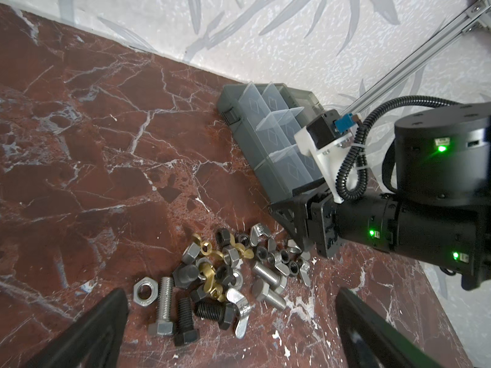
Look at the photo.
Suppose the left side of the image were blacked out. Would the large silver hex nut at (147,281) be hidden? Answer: Yes.
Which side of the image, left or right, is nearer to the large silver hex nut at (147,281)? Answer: Left.
